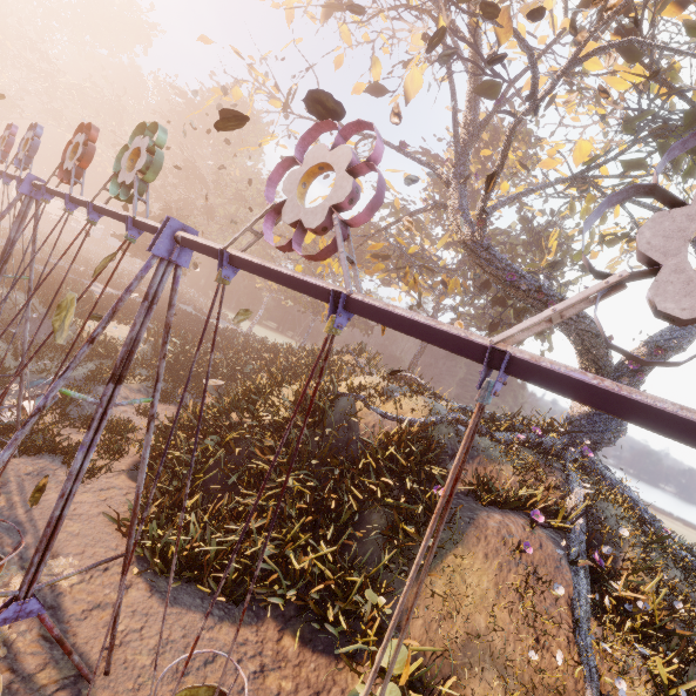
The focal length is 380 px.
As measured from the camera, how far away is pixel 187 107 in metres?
43.4

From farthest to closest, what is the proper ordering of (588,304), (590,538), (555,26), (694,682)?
(555,26), (590,538), (694,682), (588,304)

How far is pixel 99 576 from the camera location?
272 inches

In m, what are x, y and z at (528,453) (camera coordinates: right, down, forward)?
(6.34, 3.70, 13.21)

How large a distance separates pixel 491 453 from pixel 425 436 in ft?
7.15

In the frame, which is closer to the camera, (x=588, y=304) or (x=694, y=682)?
(x=588, y=304)

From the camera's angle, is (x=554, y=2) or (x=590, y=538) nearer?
(x=590, y=538)

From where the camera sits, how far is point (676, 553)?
1154cm

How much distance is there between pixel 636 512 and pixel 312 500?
1061cm

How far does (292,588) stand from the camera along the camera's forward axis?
8.00 metres

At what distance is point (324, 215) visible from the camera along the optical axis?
110 inches

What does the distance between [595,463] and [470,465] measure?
565cm

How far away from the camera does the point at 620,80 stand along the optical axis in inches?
514

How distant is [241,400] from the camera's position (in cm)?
1167

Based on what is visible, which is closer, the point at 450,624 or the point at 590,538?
the point at 450,624

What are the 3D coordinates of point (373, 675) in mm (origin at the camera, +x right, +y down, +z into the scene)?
(133, 1682, 1937)

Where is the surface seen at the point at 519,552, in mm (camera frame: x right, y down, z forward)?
(3902, 4647, 8586)

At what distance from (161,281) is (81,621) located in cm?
611

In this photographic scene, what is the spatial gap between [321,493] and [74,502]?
5.57 m

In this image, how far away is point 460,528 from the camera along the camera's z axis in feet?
30.1

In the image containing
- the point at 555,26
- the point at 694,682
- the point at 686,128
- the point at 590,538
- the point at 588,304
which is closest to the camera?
the point at 588,304

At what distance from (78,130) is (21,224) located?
2398 mm

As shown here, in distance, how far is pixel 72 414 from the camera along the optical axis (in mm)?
11535
